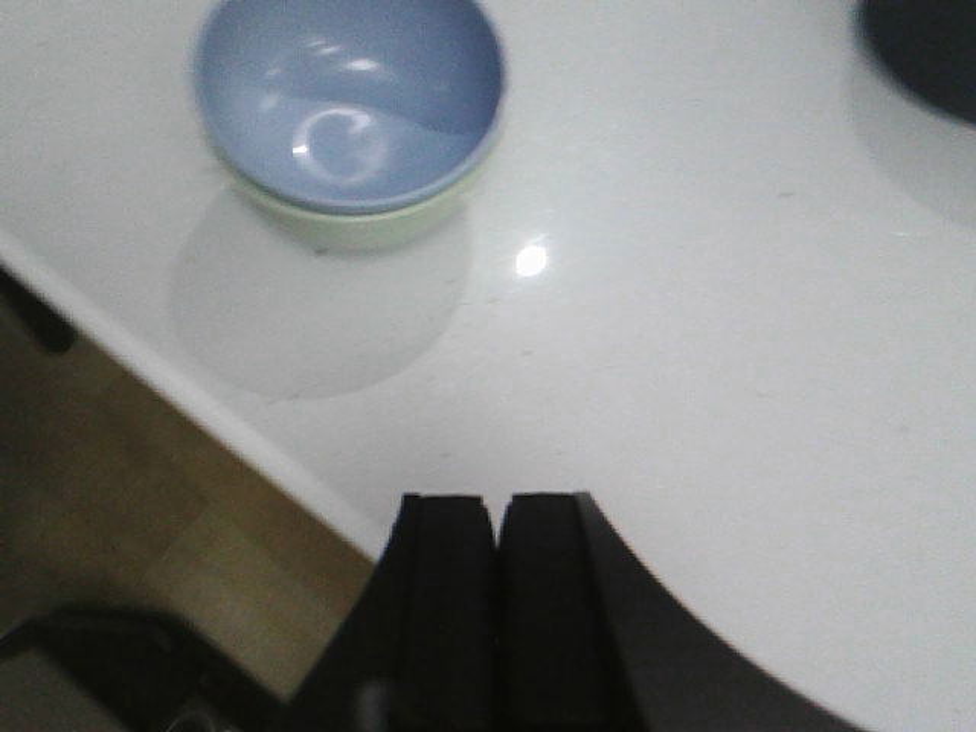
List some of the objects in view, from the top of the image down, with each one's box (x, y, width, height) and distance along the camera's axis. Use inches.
1. blue bowl: [194, 0, 309, 215], 15.2 in
2. black round object: [862, 0, 114, 124], 16.6 in

